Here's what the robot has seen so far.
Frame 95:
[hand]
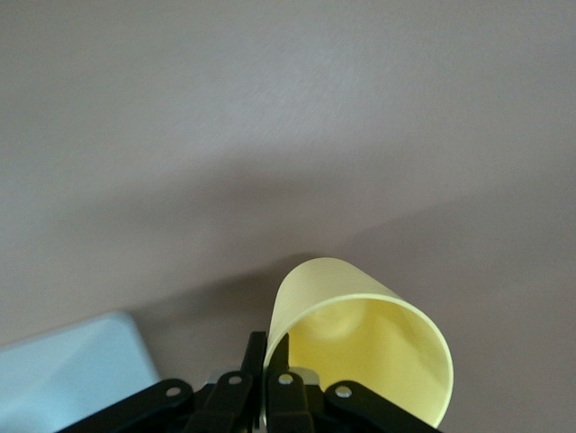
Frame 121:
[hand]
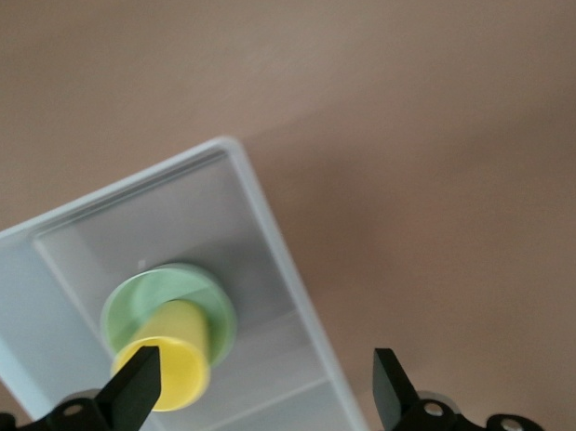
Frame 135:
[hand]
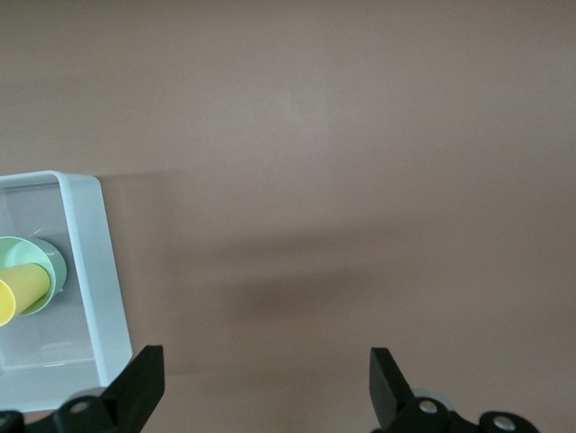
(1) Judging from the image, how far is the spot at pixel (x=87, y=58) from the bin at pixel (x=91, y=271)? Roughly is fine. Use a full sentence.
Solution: In the real scene, the spot at pixel (x=87, y=58) and the bin at pixel (x=91, y=271) are separated by 305 millimetres, point to point.
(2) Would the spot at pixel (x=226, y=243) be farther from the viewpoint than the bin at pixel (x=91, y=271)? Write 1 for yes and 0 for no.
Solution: 1
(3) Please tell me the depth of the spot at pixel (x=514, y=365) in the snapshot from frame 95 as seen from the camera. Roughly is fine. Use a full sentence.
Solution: The photo places the spot at pixel (x=514, y=365) in the snapshot from frame 95 at a depth of 276 millimetres.
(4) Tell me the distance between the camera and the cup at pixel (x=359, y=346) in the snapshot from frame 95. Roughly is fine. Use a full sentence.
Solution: The cup at pixel (x=359, y=346) in the snapshot from frame 95 sits 205 millimetres from the camera.
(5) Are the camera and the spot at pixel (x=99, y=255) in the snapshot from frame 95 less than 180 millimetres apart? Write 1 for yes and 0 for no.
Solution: 0
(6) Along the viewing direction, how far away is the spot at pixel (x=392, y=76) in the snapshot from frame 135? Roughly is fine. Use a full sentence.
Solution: The distance between the lens and the spot at pixel (x=392, y=76) in the snapshot from frame 135 is 502 millimetres.
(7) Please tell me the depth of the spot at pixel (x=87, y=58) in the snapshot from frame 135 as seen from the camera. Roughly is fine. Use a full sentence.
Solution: The spot at pixel (x=87, y=58) in the snapshot from frame 135 has a depth from the camera of 499 millimetres.
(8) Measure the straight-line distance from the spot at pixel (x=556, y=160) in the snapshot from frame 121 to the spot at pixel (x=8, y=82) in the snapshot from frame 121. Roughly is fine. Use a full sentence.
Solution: distance from the spot at pixel (x=556, y=160) in the snapshot from frame 121 to the spot at pixel (x=8, y=82) in the snapshot from frame 121 is roughly 543 millimetres
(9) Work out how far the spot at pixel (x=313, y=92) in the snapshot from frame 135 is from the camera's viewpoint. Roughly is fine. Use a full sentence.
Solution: The depth of the spot at pixel (x=313, y=92) in the snapshot from frame 135 is 506 millimetres.
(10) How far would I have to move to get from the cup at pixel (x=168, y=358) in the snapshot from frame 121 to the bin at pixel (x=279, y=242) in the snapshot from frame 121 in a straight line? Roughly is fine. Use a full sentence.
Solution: Taking depth into account, the cup at pixel (x=168, y=358) in the snapshot from frame 121 and the bin at pixel (x=279, y=242) in the snapshot from frame 121 are 158 millimetres apart.
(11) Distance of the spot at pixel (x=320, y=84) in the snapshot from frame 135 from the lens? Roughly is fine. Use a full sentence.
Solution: The range from the camera to the spot at pixel (x=320, y=84) in the snapshot from frame 135 is 504 millimetres.
